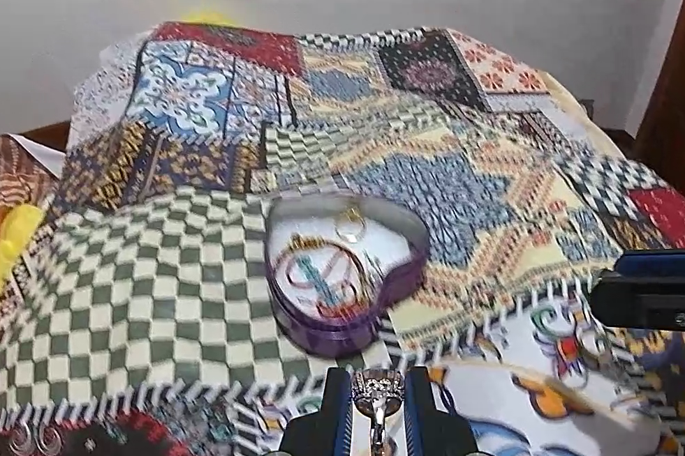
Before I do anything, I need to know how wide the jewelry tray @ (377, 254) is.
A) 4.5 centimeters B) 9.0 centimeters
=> B
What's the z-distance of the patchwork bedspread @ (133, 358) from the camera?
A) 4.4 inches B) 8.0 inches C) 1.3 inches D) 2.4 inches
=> B
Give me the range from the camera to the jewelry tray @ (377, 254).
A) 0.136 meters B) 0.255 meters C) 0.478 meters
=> B
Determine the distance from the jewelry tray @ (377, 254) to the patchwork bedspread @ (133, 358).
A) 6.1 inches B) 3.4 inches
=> A
